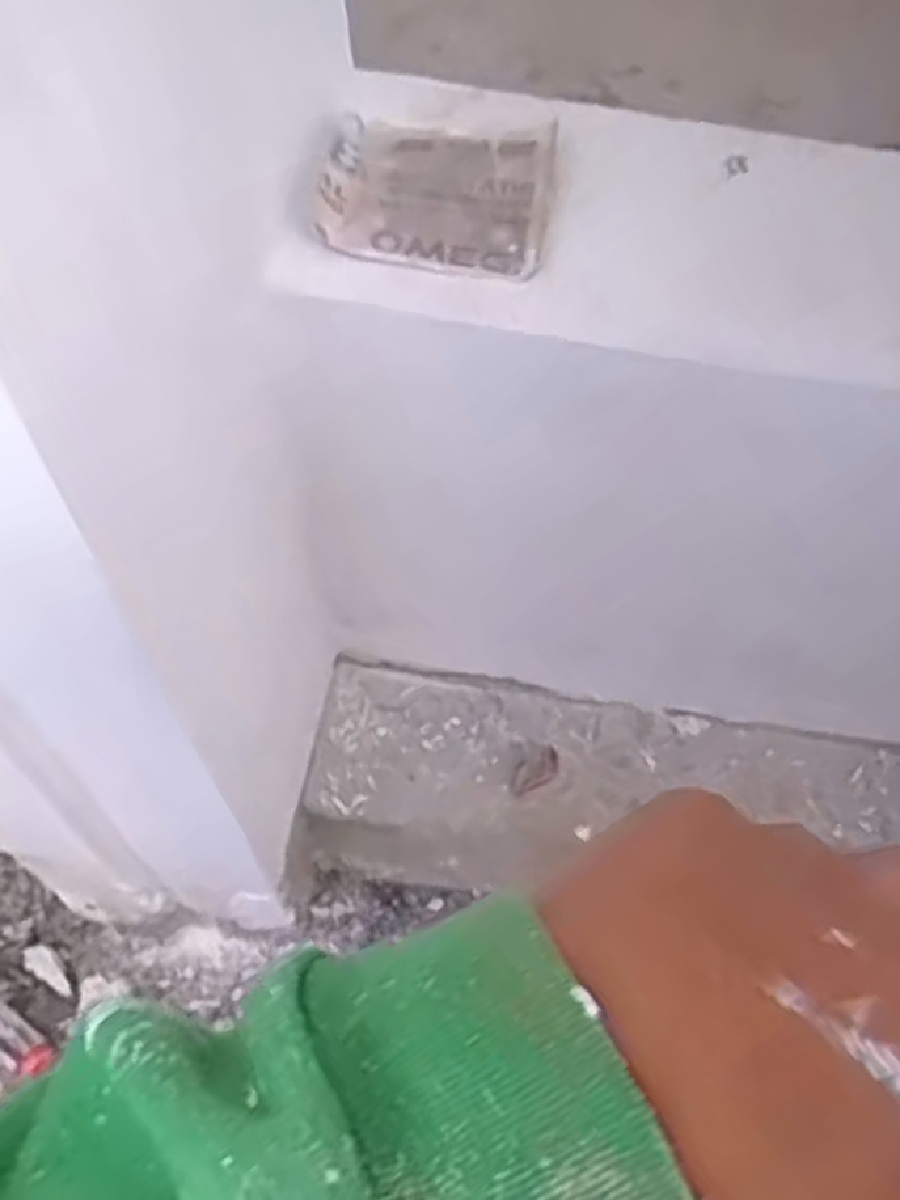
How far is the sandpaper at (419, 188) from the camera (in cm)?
57.9
